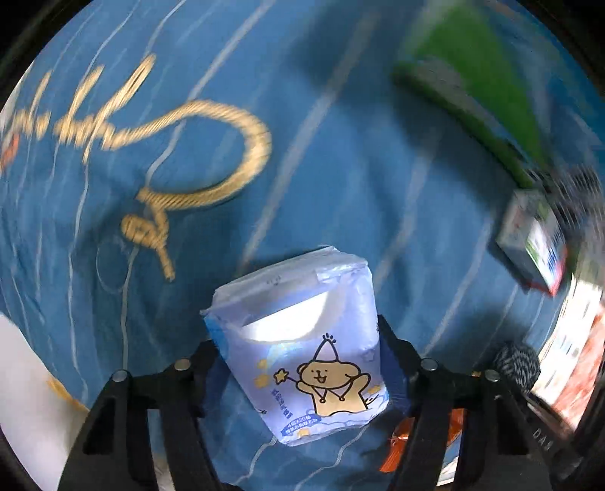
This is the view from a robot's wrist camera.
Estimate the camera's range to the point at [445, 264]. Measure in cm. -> about 13.0 centimeters
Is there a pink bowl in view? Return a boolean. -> false
